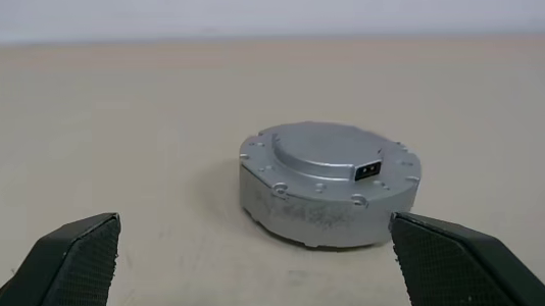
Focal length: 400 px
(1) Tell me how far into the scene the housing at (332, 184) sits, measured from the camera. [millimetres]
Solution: 183
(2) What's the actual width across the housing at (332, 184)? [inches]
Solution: 3.3
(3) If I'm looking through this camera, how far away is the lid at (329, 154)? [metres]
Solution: 0.192
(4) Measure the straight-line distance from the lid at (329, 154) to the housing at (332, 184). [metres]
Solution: 0.017
